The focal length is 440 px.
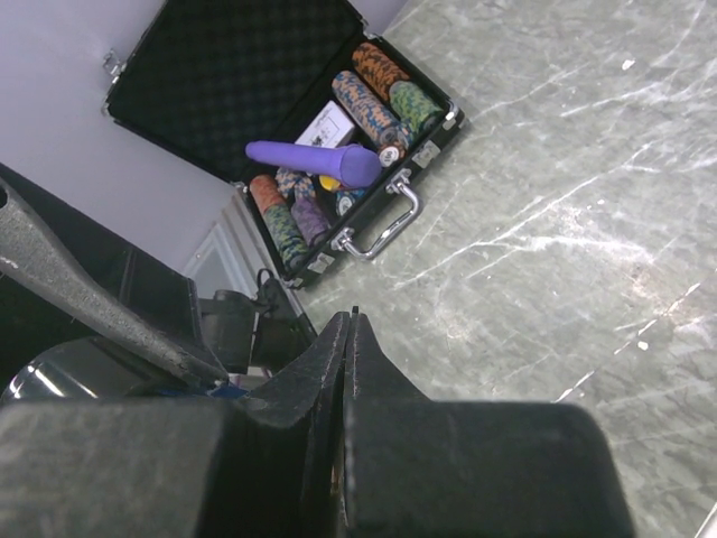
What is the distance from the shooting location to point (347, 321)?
13.4 cm

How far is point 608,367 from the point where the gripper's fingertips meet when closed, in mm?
291

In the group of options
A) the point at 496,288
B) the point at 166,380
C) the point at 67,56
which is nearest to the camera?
the point at 166,380

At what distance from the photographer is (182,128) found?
0.588 metres

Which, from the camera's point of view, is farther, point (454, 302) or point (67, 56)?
point (67, 56)

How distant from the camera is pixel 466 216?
46.6 centimetres

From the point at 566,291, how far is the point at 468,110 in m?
0.237

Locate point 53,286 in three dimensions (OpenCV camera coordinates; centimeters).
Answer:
(-7.7, 0.5, 10.7)

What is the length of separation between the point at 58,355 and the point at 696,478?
384 mm

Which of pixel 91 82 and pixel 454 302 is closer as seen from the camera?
pixel 454 302

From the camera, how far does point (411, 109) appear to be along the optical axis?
48.7cm

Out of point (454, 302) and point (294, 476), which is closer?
point (294, 476)

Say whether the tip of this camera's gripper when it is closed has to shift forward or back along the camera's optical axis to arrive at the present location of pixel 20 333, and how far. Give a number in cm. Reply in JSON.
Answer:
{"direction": "back", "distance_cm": 4.6}

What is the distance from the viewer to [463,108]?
0.503 m

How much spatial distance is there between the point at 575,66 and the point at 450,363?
320mm

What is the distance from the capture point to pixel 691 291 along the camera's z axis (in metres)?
0.331

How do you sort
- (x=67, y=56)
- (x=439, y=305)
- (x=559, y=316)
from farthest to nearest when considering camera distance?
(x=67, y=56), (x=439, y=305), (x=559, y=316)

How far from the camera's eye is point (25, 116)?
518 millimetres

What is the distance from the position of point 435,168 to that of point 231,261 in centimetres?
36.6

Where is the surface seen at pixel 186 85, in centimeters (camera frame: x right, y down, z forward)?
(-22.8, -22.9, 55.3)

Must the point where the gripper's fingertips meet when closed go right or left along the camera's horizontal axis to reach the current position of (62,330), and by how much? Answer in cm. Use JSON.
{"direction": "left", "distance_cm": 6.7}

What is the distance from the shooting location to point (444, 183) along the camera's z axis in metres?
0.494

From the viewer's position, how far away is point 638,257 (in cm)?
35.9

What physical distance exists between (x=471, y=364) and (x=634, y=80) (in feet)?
0.988

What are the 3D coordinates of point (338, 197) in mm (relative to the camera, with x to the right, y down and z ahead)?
(-35, -87, 559)

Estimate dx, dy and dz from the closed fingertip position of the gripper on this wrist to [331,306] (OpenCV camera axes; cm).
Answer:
(-3.9, 3.1, 40.2)

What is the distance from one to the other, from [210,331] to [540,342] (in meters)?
0.324
